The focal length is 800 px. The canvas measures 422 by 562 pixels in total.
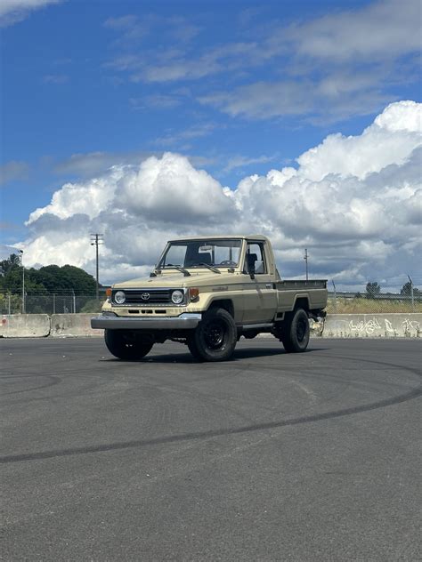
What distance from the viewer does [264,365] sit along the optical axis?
43.0ft

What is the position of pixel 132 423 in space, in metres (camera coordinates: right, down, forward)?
(-0.75, 1.36, 7.59)

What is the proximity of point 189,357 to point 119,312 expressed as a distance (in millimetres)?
2262

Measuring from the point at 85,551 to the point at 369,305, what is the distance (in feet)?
89.8

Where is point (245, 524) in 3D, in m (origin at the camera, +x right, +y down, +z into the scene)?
(0.19, 1.36, 4.45)

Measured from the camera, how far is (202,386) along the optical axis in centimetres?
1023

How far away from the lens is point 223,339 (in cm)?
1361

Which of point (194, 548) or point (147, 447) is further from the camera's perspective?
point (147, 447)

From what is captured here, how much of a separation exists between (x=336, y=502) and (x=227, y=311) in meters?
9.03

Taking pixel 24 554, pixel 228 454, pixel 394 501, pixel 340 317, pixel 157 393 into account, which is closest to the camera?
pixel 24 554

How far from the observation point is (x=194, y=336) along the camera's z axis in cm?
1313

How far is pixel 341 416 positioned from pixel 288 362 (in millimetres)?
5715

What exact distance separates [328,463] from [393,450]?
0.75 metres

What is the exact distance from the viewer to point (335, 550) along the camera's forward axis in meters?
4.04

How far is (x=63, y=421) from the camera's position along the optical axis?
7.82 metres

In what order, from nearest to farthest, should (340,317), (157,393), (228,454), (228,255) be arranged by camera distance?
(228,454) < (157,393) < (228,255) < (340,317)

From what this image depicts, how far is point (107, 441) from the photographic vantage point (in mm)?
6746

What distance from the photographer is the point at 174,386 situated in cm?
1026

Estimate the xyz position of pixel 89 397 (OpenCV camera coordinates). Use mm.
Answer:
(-1436, 1383, 9430)

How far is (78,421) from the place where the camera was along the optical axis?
781cm

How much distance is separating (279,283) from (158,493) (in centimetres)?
1030

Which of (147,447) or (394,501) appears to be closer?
(394,501)

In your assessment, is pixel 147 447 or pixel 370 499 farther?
pixel 147 447
